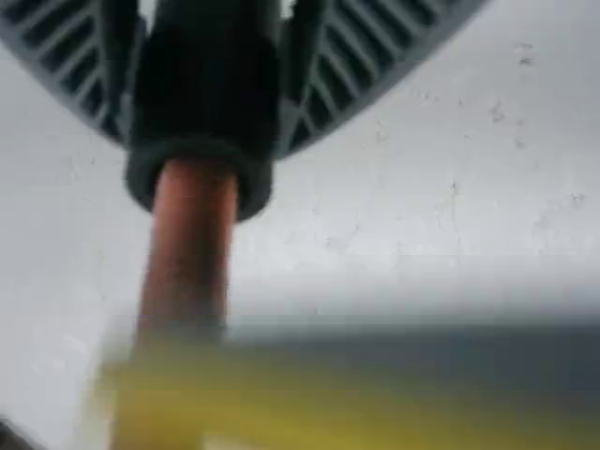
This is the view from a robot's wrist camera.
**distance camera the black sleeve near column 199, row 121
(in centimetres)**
That's 5 cm.

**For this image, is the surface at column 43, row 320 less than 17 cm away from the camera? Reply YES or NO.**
NO

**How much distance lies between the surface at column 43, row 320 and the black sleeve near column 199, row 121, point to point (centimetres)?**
approx 27 cm

